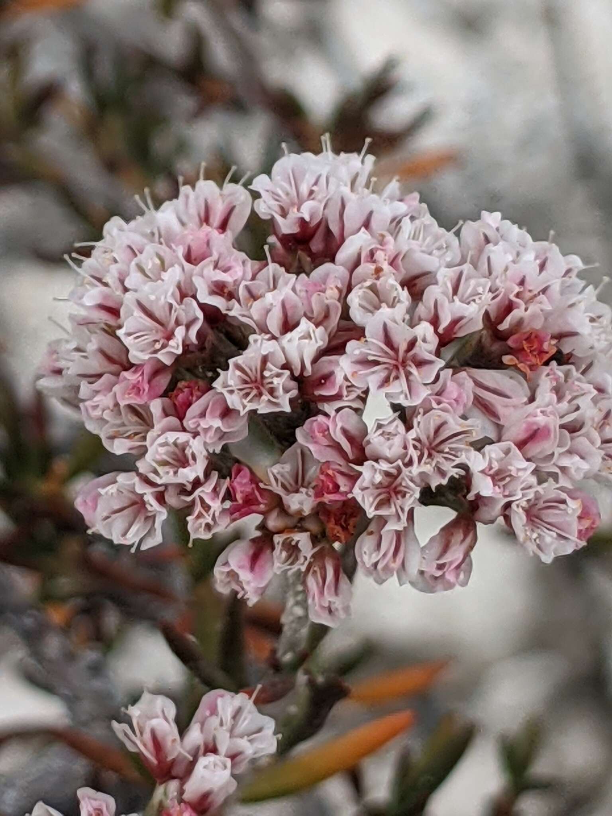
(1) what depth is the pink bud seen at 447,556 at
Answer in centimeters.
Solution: 5.6 cm
